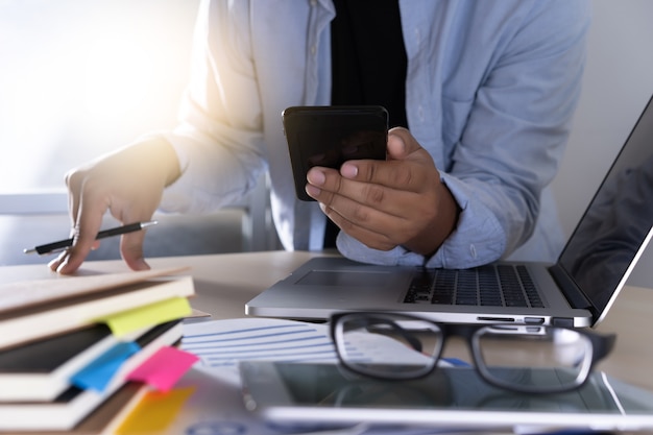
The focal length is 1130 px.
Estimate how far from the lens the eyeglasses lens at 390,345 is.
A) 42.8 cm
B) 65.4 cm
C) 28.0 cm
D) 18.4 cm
B
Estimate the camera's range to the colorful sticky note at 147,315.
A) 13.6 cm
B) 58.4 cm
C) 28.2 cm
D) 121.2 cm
B
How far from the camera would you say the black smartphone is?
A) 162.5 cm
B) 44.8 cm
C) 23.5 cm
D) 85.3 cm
D
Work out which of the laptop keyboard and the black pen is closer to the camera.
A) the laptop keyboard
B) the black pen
A
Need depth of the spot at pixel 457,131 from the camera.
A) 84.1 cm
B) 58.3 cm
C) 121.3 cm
C
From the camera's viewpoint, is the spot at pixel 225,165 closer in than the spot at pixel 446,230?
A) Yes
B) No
B
